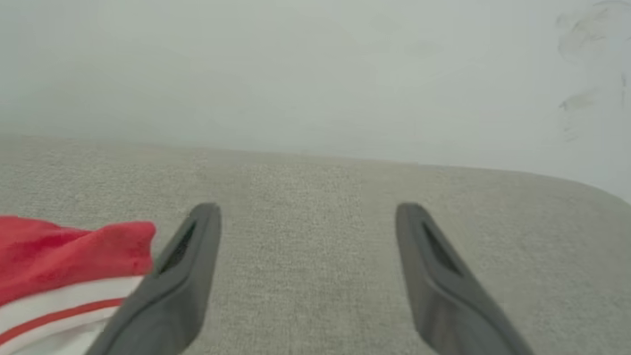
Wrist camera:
**Question:** What's the z-distance of pixel (169, 7) from the camera? Use millimeters. A rough figure will do.
**Answer:** 516

**Question:** Say which is nearer to the lens: pixel (89, 85) or pixel (255, 349).
**Answer:** pixel (255, 349)

**Question:** Tell me the distance from the viewpoint to pixel (120, 342). Use millimeters. A rough figure will do.
**Answer:** 69

**Question:** Give me the depth of pixel (584, 105). Use millimeters. A rough figure will do.
**Answer:** 574

**Question:** Range to pixel (320, 159)? Use millimeters. A rough figure will do.
**Answer:** 402

**Question:** Please estimate how far pixel (120, 342) lies from pixel (584, 105). Use millimeters. A rough figure will do.
**Answer:** 645

